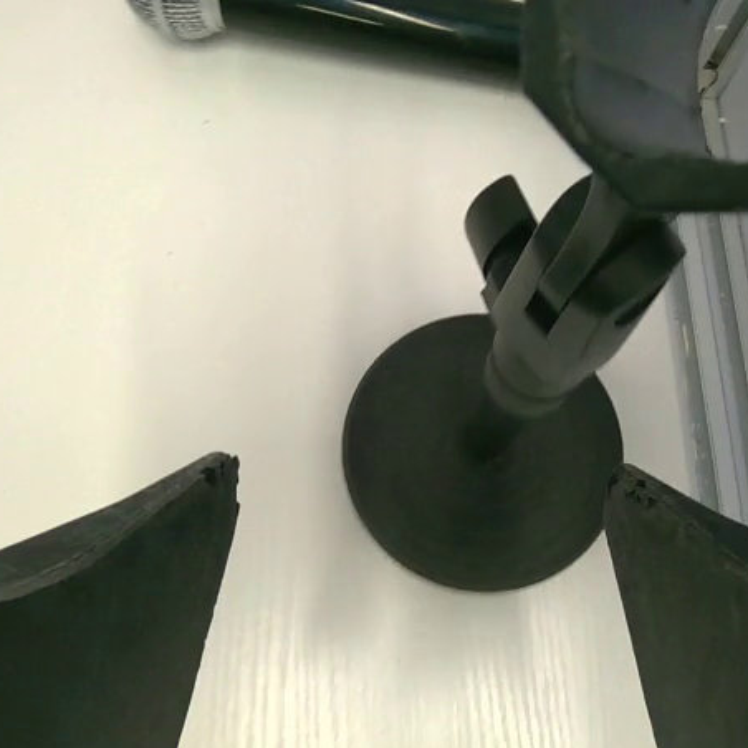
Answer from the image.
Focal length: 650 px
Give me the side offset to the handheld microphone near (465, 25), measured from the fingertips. 1.9 centimeters right
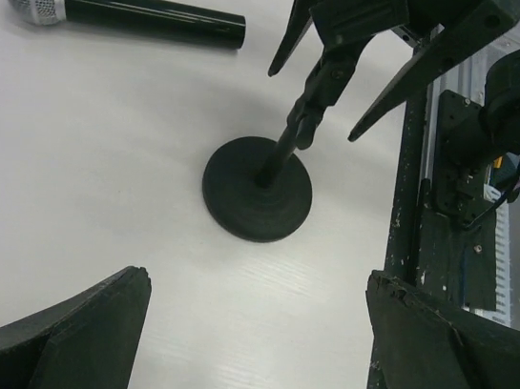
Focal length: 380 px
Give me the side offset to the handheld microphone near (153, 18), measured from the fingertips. 11.1 centimeters left
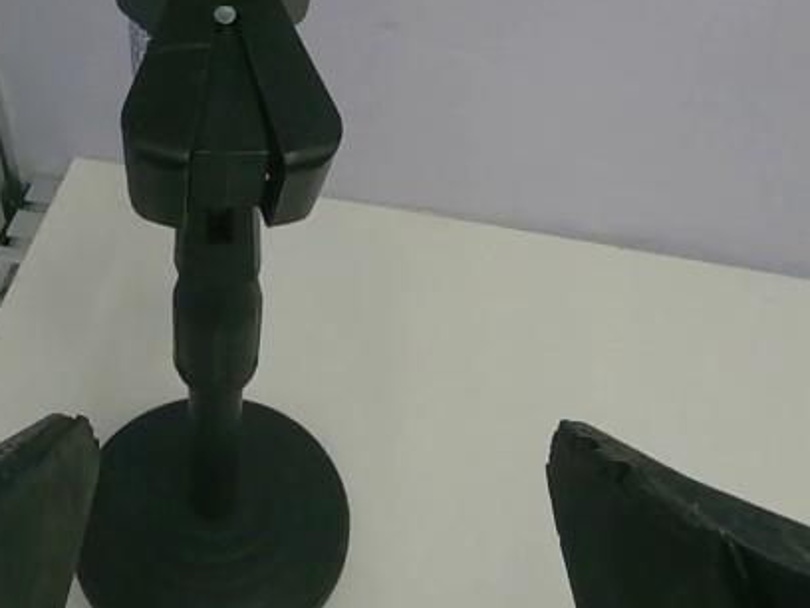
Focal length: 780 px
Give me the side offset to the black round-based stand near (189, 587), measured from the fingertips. 5.1 centimeters left
